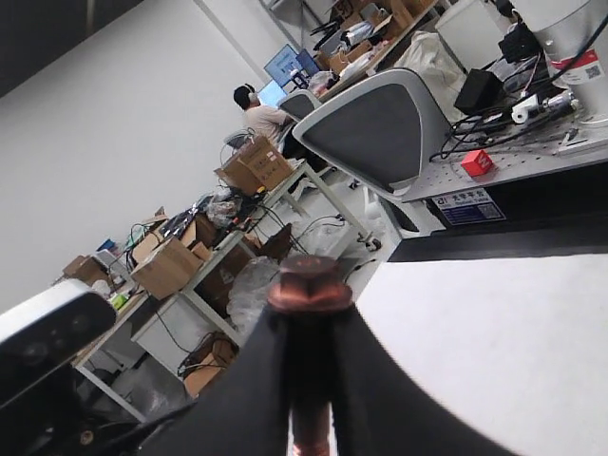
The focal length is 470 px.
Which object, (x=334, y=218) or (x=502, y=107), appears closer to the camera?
(x=502, y=107)

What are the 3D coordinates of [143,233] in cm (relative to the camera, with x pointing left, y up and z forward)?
(125.3, -19.0, 353.4)

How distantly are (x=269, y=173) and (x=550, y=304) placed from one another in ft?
8.063

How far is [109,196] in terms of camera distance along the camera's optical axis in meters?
4.419

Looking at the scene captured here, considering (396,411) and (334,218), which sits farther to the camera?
(334,218)

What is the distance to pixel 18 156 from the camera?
416.2 cm

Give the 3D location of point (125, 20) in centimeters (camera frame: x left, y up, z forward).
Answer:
(180.1, 183.9, 460.4)

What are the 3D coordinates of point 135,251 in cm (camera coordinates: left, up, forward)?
(122.0, -30.2, 327.5)

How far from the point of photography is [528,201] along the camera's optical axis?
0.711 m

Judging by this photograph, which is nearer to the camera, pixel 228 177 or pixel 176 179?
pixel 228 177

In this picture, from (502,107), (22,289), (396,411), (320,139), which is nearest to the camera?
(396,411)

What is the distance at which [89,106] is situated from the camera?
4425mm

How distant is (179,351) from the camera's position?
2.932m

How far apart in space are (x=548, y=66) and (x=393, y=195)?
827 millimetres

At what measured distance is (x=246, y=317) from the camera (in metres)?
2.919

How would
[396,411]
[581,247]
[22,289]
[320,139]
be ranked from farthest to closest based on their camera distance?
[22,289] → [320,139] → [581,247] → [396,411]

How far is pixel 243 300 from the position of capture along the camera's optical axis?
2.970 metres

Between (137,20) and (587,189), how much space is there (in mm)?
4884

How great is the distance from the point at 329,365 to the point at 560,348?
47.2cm

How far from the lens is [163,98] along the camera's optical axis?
184.25 inches

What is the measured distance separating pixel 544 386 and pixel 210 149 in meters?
4.602

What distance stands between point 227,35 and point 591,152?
4858 mm

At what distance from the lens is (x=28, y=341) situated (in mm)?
186
